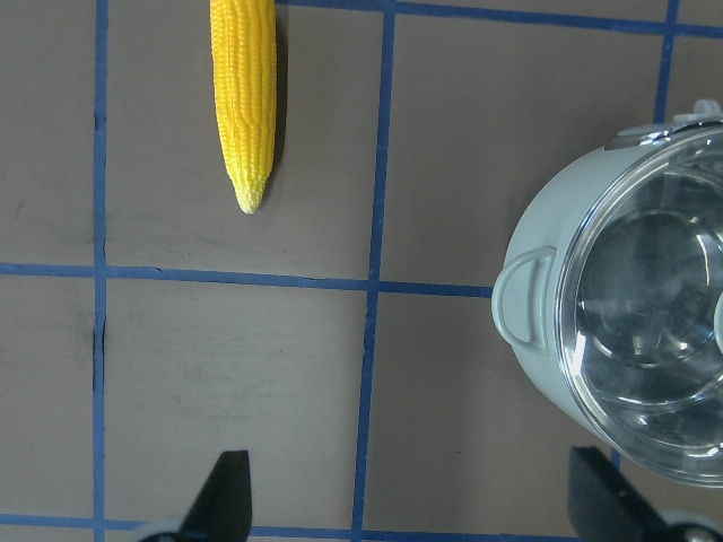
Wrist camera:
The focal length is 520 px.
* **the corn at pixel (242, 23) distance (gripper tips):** 35.4 centimeters.
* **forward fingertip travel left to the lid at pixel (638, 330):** 27.8 centimeters.
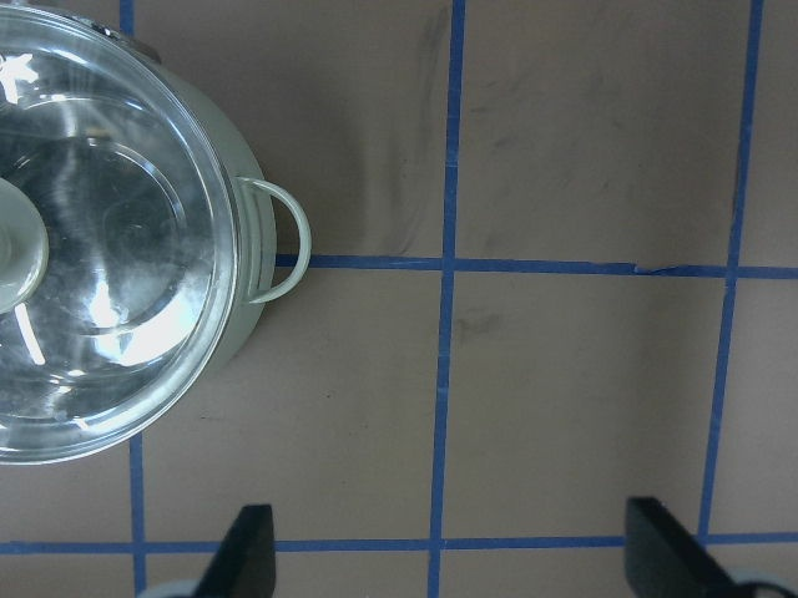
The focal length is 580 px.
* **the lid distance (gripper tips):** 28.6 centimeters.
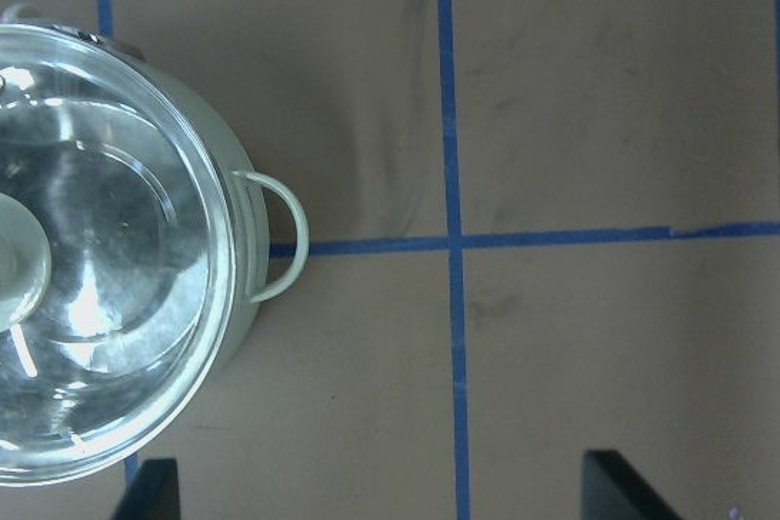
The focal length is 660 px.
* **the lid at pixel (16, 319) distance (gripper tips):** 23.3 centimeters.
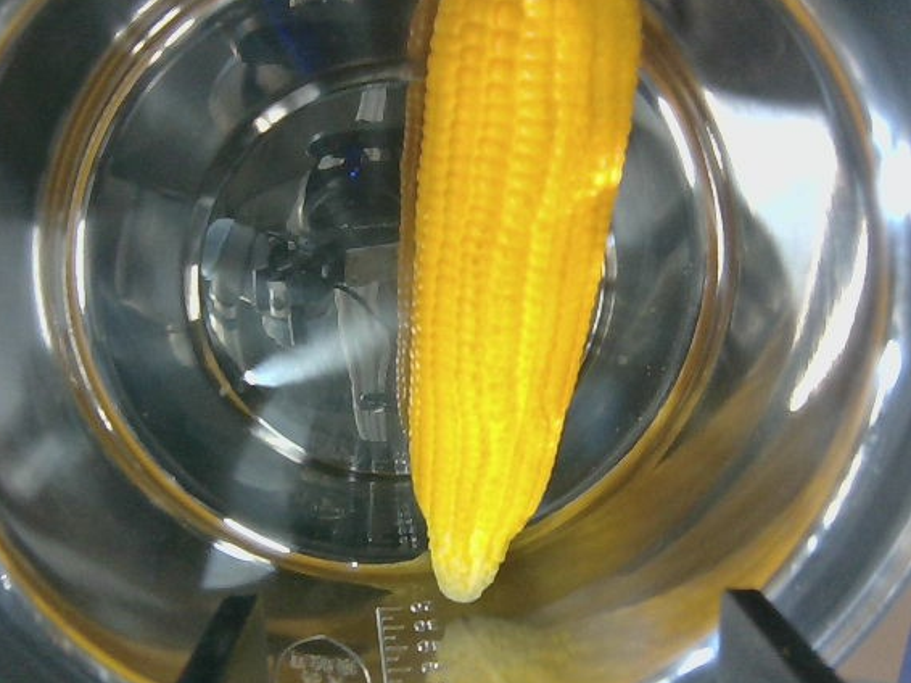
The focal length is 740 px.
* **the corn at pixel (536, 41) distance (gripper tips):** 11.9 centimeters.
